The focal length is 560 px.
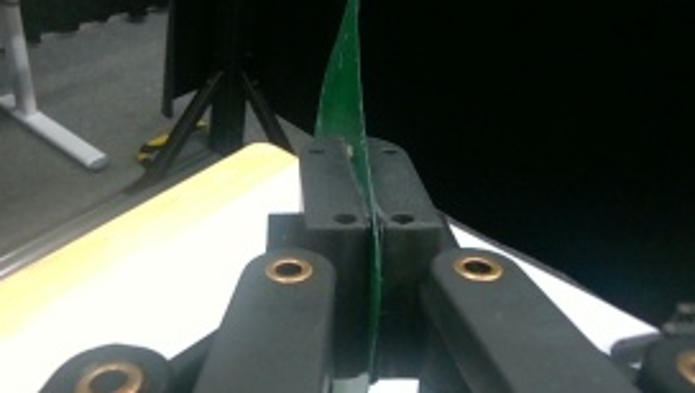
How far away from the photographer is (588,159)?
108.5 cm

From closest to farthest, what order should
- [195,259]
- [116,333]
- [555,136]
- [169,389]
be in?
[169,389] → [116,333] → [195,259] → [555,136]

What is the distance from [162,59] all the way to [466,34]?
1.486m

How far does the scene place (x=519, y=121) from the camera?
3.736 feet

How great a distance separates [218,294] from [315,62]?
102.3 cm

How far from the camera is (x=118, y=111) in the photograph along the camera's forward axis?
187.3 cm

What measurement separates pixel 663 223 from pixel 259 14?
3.412 ft

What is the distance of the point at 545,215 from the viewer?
1.179 metres

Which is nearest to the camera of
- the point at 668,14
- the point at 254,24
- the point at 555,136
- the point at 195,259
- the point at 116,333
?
the point at 116,333

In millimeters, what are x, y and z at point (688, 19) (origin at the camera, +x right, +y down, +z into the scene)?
(542, -283, 917)

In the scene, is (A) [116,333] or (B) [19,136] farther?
(B) [19,136]

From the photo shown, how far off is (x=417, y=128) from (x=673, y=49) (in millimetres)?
521

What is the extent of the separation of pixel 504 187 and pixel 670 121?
1.098 feet

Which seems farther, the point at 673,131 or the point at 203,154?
the point at 203,154

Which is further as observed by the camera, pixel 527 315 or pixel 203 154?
pixel 203 154

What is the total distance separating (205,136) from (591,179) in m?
1.145

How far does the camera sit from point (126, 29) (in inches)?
94.32

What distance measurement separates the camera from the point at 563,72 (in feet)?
3.471

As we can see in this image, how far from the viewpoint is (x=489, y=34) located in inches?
44.05

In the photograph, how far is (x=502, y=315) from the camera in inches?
2.66

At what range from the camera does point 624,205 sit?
1.078 metres

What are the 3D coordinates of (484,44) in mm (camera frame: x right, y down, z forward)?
(272, -305, 1134)

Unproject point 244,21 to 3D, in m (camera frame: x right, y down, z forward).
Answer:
(-0.271, -0.455, 1.430)
